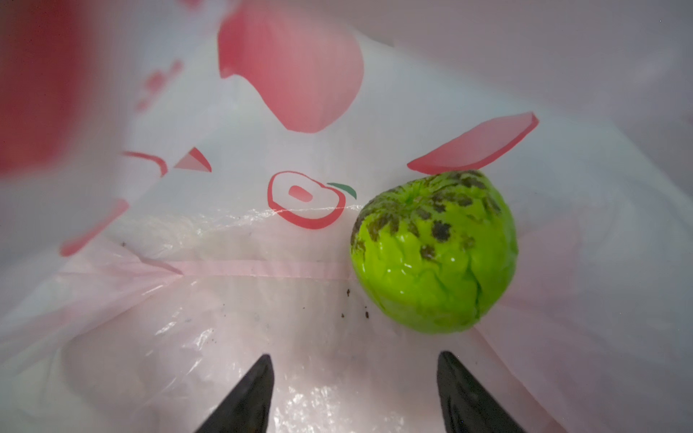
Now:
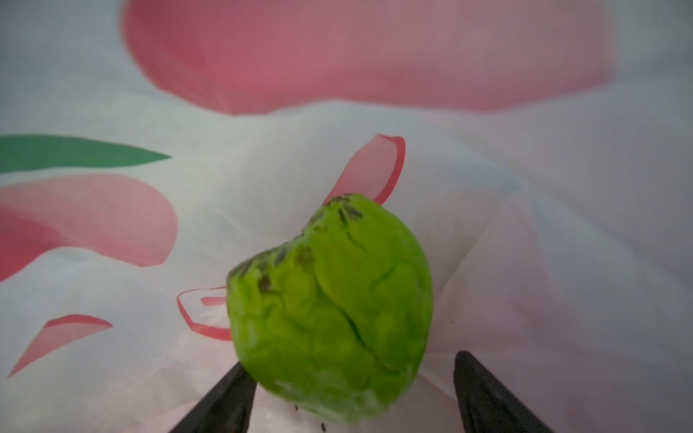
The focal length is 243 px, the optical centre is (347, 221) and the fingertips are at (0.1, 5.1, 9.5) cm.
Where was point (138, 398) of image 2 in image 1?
[205, 240]
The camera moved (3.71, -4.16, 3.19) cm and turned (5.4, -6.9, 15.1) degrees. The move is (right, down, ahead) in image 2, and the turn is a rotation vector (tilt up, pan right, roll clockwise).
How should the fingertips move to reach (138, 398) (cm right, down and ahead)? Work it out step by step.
Same point in image 1: (205, 240)
Lens distortion: small, but non-square pixels can throw off triangulation
Depth ≈ 15.0 cm
Right of the camera ≈ -13.0 cm
Down from the camera ≈ 10.2 cm
Offset = (right, down, depth) - fingertips = (-13.0, 10.2, 15.0) - (0.1, 5.1, 9.5) = (-13.1, 5.1, 5.5) cm
Between the fingers? no
